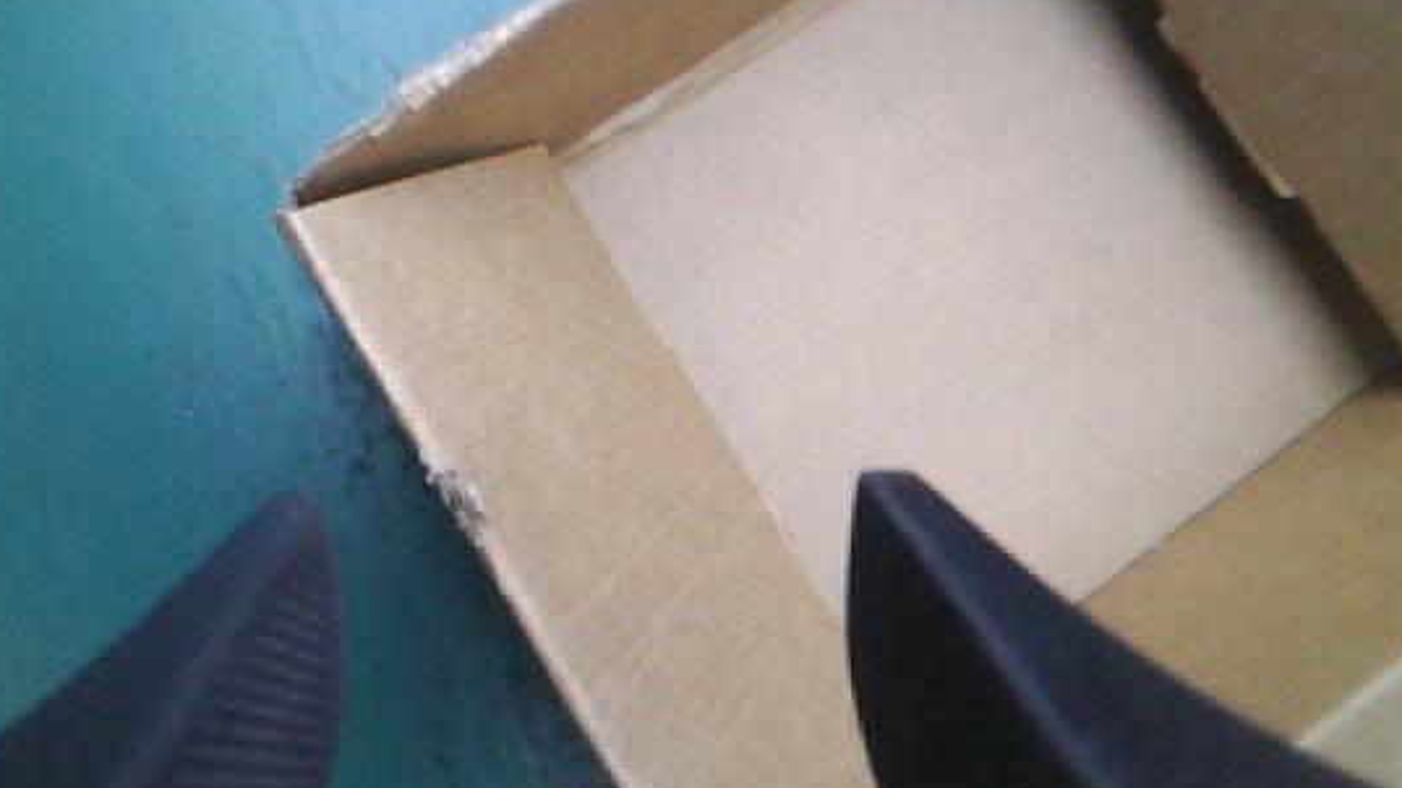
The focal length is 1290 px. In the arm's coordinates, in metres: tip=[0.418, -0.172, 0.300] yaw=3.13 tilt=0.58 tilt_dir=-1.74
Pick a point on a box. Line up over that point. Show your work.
Box: at (847, 178)
Going straight down, the gripper lands at: (505, 533)
Offset right in the picture ≈ 0.099 m
Offset up in the picture ≈ 0.096 m
Picture right, in the arm's axes = (cos(yaw), sin(yaw)) = (cos(3.13), sin(3.13)) = (-1.000, 0.012)
Picture up, in the arm's axes = (-sin(yaw), cos(yaw)) = (-0.012, -1.000)
Move = offset right × picture right + offset up × picture up = 0.099 × (-1.000, 0.012) + 0.096 × (-0.012, -1.000) = (-0.100, -0.095) m
Goal = tip + move = (0.418, -0.172) + (-0.100, -0.095) = (0.318, -0.267) m
Distance to move = √((-0.100)² + (-0.095)²) = 0.138 m
Lined up before moving (within 0.02 m)? 0.138 ≥ 0.02, so no
